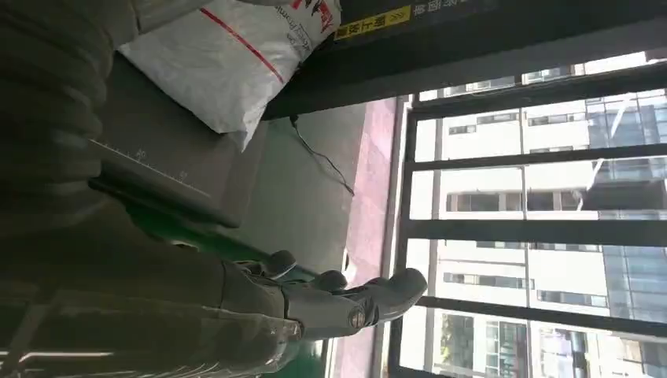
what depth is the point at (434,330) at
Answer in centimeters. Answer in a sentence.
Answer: Its depth is about 221.1 cm.
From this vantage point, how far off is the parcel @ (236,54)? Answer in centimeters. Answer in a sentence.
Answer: Its depth is about 29.6 cm.
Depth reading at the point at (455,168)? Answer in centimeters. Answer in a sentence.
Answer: The depth is 232.0 cm.
